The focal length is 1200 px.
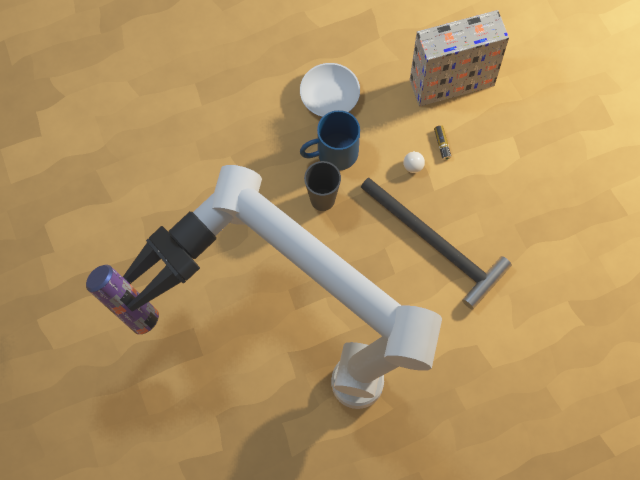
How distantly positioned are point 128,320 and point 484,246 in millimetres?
679

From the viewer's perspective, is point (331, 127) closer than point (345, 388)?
No

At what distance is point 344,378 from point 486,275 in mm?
355

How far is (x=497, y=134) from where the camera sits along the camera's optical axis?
2281 mm

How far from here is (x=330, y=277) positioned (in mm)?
1809

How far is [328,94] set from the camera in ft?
7.563

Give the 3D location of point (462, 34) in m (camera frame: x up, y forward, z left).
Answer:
(0.366, 2.133, -0.254)

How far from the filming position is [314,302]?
7.137 ft

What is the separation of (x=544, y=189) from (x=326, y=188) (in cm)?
40.9

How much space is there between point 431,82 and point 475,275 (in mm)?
366

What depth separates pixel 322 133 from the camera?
7.352 feet

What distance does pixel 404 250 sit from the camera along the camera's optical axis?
2.207m

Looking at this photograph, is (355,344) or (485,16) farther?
(485,16)

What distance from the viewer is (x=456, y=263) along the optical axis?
2178 millimetres

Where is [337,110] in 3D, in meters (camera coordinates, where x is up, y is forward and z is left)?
(0.237, 2.188, -0.032)

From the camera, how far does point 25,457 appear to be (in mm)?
2087

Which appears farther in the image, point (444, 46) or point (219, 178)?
point (444, 46)
